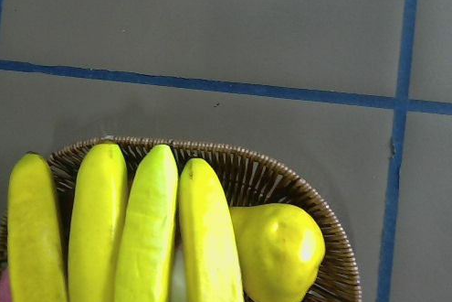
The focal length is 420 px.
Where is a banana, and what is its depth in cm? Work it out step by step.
Position in the image: (97, 222)
Endpoints: (71, 228), (120, 234)
Apparent size = √((120 − 71)² + (234 − 228)²) = 49 px
Real size ≈ 3.7 cm
Distance from the camera = focal length × real size / apparent size = 420 × 3.7 / 49 = 31.7 cm
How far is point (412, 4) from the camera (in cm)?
36.3
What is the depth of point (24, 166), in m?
0.340
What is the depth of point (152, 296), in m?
0.284
